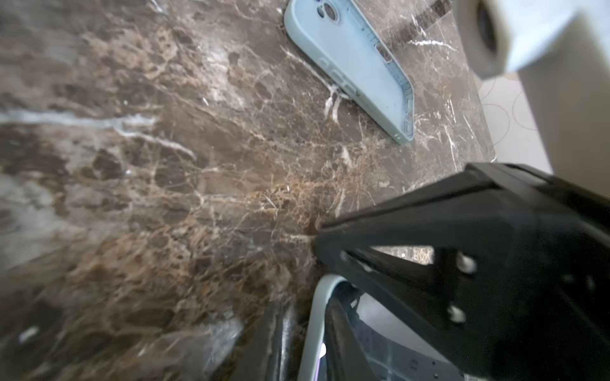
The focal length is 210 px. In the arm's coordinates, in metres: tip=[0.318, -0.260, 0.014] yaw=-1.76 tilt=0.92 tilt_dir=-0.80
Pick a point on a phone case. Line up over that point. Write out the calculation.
Phone case: at (317, 317)
Spot straight below the gripper: (285, 308)
Offset right in the image ≈ 0.012 m
Offset up in the image ≈ -0.004 m
Image right, in the arm's axes = (cos(yaw), sin(yaw)) = (cos(-1.76), sin(-1.76)) = (-0.188, -0.982)
Image up, in the arm's axes = (-sin(yaw), cos(yaw)) = (0.982, -0.188)
Move = offset right · image right + offset up · image up = 0.012 · (-0.188, -0.982) + (-0.004) · (0.982, -0.188) = (-0.006, -0.011) m
New position = tip + move = (0.318, -0.260) + (-0.006, -0.011) = (0.312, -0.271) m
Distance to move = √((-0.006)² + (-0.011)²) = 0.013 m
Lined up to begin with (within 0.02 m)? 0.013 < 0.02, so yes
